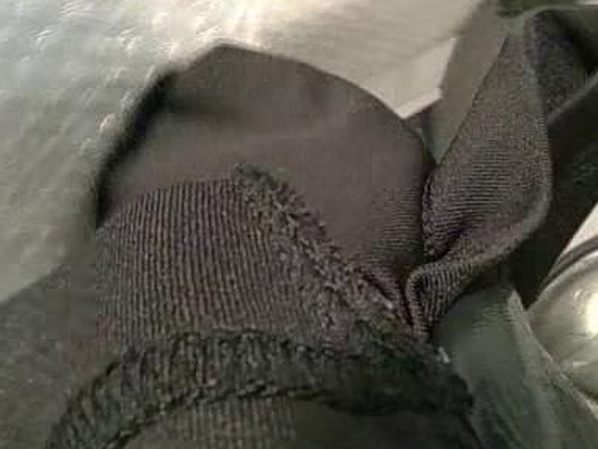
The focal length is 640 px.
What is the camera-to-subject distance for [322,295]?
0.067 metres

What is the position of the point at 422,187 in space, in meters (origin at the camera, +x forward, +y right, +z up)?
(0.089, 0.017, 0.005)

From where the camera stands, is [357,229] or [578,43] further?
[578,43]

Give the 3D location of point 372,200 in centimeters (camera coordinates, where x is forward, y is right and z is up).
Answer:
(8.4, 1.0, 0.3)

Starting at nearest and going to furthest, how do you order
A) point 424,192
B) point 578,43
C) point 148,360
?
point 148,360 < point 424,192 < point 578,43

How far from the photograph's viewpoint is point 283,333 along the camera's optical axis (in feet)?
0.209

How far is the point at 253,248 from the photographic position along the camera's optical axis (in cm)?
7.1

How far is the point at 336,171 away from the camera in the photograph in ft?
0.295

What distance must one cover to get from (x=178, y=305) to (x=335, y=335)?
0.053 feet

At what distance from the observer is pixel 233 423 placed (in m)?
0.064

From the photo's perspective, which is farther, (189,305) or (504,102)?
(504,102)

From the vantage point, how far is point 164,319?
0.214ft

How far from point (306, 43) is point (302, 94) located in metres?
0.168

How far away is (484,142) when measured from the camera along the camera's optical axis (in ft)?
0.286

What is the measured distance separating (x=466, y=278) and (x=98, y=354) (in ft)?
0.142

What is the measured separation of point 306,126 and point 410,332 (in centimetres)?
4.6

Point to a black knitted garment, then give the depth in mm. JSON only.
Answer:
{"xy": [291, 355], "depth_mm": 64}

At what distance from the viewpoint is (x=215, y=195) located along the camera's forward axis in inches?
3.13
